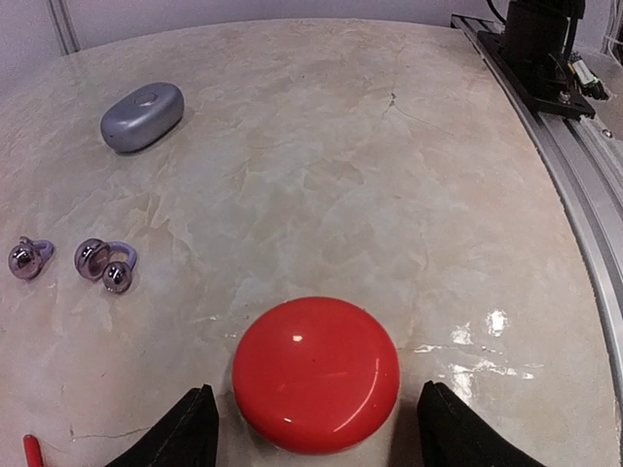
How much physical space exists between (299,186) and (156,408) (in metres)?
0.117

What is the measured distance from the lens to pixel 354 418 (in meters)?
0.079

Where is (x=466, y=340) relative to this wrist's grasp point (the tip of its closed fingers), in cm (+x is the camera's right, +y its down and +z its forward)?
(5.3, -1.3, 1.5)

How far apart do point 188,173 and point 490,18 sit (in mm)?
519

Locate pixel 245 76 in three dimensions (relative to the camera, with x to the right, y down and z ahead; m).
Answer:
(-0.057, -0.134, 0.267)

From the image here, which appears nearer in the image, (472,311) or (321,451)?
(321,451)

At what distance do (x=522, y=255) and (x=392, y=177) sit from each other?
74 mm

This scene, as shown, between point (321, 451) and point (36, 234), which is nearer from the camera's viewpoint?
point (321, 451)

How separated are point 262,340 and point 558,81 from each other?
30.3 centimetres

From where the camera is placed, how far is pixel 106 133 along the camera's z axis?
18.9 cm

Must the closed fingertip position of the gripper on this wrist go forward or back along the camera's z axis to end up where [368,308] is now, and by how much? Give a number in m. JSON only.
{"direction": "forward", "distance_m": 0.027}

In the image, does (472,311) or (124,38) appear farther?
(124,38)

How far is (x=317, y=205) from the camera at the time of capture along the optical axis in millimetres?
157

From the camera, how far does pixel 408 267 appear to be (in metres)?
0.132

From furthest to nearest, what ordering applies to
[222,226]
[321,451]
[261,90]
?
[261,90] > [222,226] > [321,451]

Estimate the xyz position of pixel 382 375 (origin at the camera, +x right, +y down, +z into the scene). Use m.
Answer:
(0.019, 0.038, 0.086)

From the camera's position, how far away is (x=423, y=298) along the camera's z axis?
0.123 m

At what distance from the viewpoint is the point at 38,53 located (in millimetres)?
459

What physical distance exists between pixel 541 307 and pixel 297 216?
4.42 inches

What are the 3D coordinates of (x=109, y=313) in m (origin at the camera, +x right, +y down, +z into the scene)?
(-0.084, 0.033, 0.123)

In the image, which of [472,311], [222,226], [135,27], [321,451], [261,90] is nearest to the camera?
[321,451]

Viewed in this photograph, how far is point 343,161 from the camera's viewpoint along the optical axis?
179mm

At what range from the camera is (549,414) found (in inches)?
3.41

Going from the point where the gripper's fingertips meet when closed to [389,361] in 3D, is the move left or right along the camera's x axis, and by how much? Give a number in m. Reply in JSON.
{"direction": "right", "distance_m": 0.020}

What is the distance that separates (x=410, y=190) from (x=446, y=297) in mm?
60

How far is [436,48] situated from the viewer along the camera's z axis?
30.8cm

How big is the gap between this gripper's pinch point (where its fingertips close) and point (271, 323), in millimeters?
28
